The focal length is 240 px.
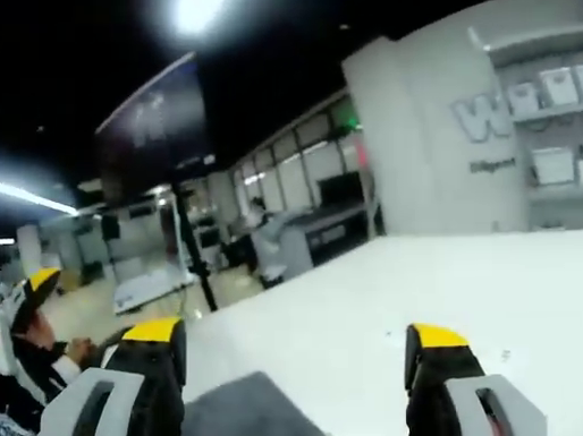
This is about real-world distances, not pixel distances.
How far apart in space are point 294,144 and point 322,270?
410.4cm

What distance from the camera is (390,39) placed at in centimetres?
205.5

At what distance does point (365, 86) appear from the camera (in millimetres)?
2455

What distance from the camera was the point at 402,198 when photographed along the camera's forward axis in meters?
2.530

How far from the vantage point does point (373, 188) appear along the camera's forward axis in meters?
2.667

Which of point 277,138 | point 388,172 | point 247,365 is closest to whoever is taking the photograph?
point 247,365

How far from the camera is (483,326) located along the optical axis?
0.894ft

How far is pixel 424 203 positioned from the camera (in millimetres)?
2357

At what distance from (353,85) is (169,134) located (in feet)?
8.637

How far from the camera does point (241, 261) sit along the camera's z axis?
3.345 meters

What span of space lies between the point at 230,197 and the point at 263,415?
245.61 inches

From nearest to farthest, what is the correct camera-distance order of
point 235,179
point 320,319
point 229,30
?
point 320,319
point 229,30
point 235,179

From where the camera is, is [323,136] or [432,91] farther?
[323,136]

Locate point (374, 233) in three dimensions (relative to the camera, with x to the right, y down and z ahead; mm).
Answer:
(989, 190, 2739)

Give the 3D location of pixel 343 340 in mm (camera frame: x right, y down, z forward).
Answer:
(95, 225, 395)

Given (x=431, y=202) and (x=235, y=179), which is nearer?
(x=431, y=202)

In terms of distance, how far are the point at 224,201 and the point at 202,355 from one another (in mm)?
5936

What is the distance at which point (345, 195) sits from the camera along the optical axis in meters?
3.595

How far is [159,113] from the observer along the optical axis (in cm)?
62.2

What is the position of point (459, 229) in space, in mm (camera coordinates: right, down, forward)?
(1810, 126, 2132)

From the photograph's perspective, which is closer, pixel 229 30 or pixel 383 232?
pixel 229 30

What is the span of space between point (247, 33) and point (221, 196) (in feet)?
14.909

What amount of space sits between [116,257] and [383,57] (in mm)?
4850
